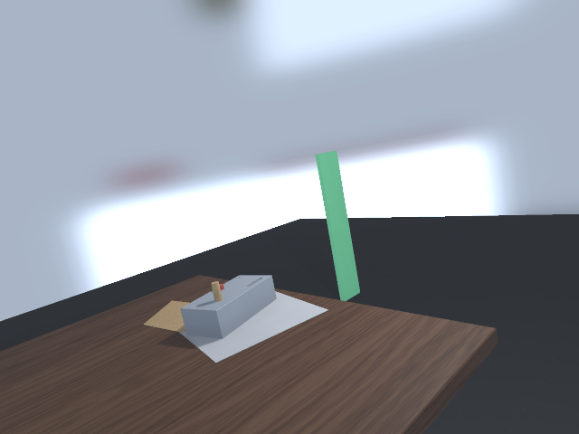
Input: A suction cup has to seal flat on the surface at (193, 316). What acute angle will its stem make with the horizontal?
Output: Approx. 0 degrees.
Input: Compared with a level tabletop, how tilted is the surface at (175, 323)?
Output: Approx. 14 degrees.
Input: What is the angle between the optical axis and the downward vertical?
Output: Approx. 81 degrees.
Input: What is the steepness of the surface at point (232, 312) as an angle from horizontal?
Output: Approx. 90 degrees.
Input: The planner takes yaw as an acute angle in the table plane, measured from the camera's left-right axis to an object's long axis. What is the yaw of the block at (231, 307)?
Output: Approx. 59 degrees.
